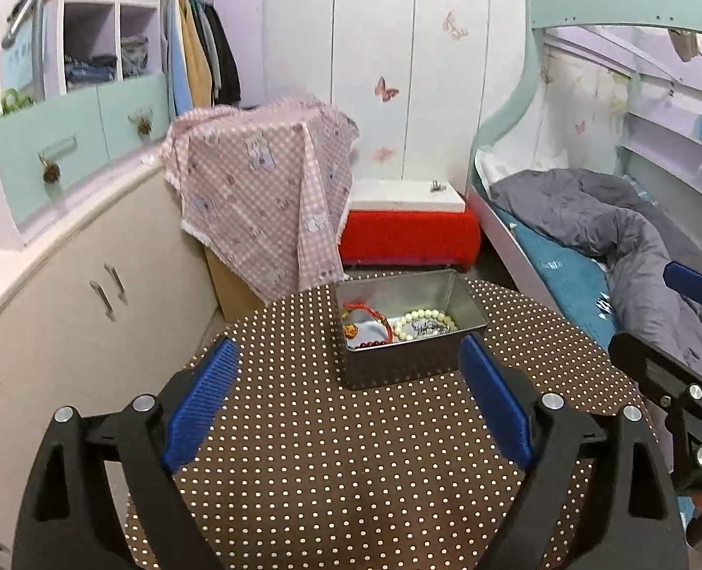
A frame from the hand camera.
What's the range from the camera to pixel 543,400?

2.8 in.

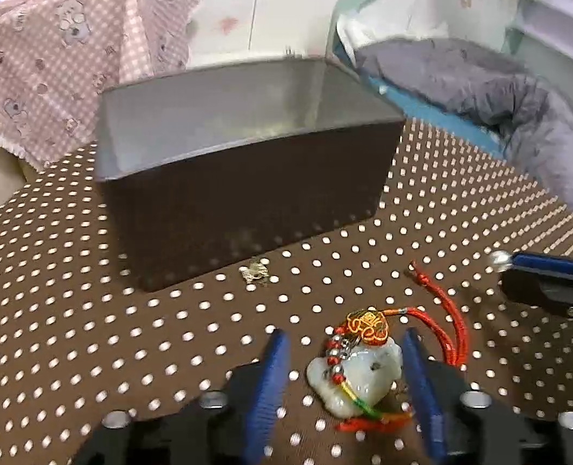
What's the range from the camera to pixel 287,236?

6.7 in.

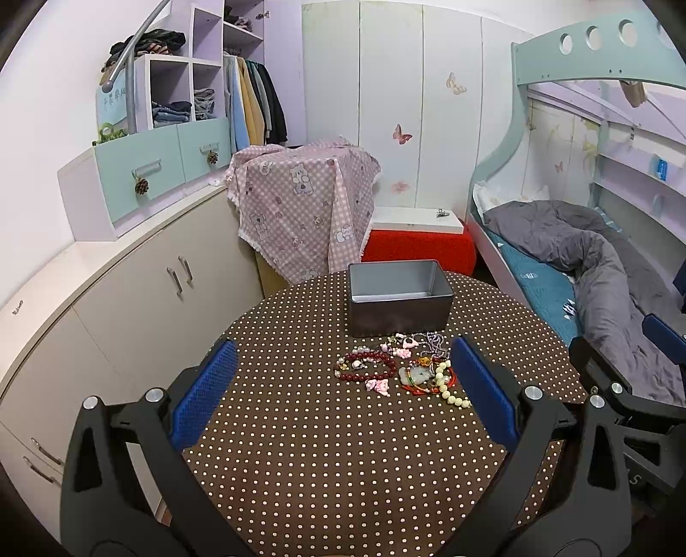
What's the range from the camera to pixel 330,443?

9.0 in.

